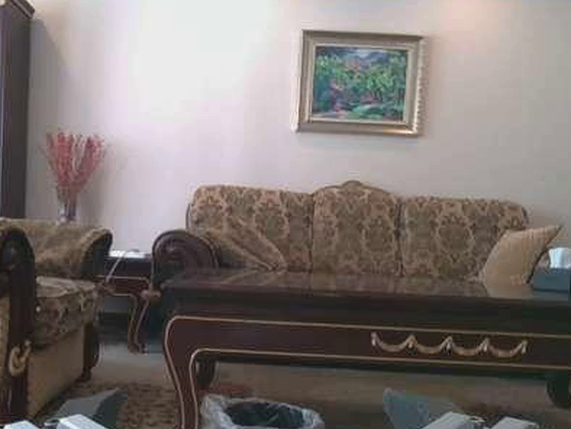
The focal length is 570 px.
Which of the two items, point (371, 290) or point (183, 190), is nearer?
point (371, 290)

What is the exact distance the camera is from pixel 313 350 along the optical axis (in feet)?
5.410

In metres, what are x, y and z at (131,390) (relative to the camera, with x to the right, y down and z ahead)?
(-0.612, 0.699, 2.167)

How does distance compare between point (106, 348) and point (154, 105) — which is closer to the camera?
point (106, 348)

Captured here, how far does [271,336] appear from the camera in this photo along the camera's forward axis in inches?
64.61

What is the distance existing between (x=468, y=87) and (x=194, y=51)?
1.770 metres

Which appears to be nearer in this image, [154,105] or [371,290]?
[371,290]

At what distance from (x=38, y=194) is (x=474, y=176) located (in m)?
2.843

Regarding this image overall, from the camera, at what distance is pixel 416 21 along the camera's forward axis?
3873 mm

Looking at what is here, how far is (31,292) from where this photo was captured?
5.129 feet

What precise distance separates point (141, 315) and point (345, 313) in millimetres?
1545

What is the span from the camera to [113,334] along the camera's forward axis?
336.6cm

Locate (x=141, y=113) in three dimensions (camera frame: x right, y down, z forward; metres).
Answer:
(-0.942, -0.655, 3.721)

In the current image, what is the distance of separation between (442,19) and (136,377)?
2.943 m

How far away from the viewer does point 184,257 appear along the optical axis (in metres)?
2.806

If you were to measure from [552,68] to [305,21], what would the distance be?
1.603 m

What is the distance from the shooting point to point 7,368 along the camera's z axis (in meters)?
1.455

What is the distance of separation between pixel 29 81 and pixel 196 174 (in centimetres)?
125.5

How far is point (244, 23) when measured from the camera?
379.4 cm

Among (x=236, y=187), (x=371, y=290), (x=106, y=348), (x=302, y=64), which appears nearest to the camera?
(x=371, y=290)

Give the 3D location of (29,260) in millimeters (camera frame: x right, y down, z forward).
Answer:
(-712, 125, 1520)

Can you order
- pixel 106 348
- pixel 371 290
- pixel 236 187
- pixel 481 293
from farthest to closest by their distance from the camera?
pixel 236 187
pixel 106 348
pixel 481 293
pixel 371 290

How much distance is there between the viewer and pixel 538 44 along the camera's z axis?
3.916 meters
